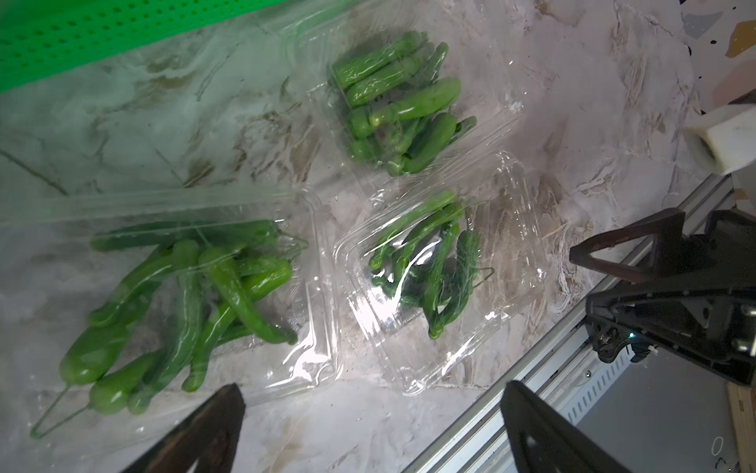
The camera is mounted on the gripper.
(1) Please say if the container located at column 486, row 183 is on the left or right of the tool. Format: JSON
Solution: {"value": "right"}
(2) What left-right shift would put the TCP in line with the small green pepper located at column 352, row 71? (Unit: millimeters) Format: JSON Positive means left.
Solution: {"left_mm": 17}
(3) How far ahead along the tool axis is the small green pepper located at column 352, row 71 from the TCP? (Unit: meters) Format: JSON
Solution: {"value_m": 0.190}
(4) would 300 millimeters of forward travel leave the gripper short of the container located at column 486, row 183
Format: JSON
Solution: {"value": false}
